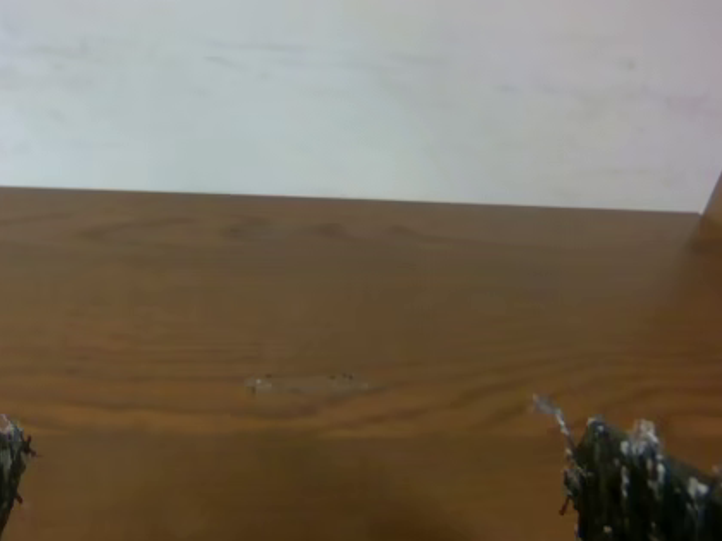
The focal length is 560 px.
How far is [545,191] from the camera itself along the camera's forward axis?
673 mm

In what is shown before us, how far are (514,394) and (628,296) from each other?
201 mm

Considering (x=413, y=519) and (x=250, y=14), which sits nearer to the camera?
(x=413, y=519)

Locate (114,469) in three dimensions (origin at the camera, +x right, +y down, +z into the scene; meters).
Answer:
(-0.129, 0.105, 0.276)

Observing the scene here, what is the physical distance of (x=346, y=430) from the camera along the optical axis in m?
0.328

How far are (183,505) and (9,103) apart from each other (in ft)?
1.495

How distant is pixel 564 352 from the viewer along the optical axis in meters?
0.431

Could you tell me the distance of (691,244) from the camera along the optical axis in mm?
642

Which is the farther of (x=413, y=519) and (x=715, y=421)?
(x=715, y=421)

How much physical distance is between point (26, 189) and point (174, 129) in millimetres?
172

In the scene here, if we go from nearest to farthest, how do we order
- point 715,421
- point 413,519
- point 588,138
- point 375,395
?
point 413,519
point 375,395
point 715,421
point 588,138

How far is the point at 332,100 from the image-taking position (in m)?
0.574

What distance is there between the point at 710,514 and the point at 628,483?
14mm

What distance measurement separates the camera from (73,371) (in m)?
0.333

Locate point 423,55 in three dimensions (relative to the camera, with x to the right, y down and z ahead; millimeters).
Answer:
(60, -214, 572)

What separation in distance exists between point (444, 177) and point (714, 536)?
58.7cm

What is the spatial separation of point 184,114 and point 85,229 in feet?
0.509

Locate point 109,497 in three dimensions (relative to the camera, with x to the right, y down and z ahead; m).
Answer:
(-0.126, 0.114, 0.262)

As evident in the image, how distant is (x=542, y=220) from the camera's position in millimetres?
648

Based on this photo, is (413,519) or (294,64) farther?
(294,64)

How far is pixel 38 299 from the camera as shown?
391 mm

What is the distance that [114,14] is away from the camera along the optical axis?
1.624ft

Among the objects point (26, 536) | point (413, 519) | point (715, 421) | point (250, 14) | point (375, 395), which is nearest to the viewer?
point (26, 536)
